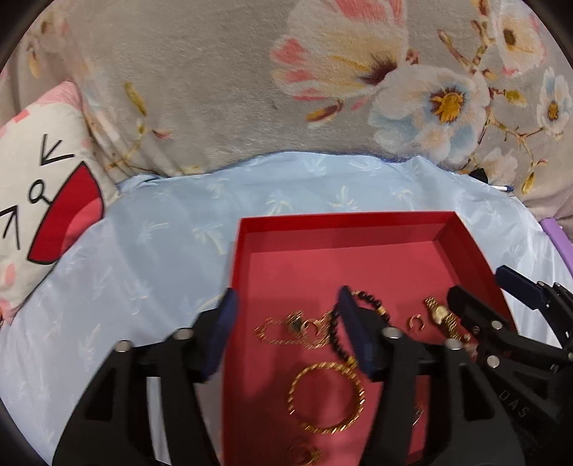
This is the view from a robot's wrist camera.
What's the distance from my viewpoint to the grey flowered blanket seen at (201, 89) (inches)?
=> ~9.6 in
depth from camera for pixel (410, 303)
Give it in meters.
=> ~0.183 m
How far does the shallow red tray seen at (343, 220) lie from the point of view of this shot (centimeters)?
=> ~20.7 cm
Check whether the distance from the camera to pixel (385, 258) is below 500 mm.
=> yes
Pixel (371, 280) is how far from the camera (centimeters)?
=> ~20.3 cm
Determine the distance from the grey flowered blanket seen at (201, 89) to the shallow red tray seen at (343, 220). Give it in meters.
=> ~0.259 m
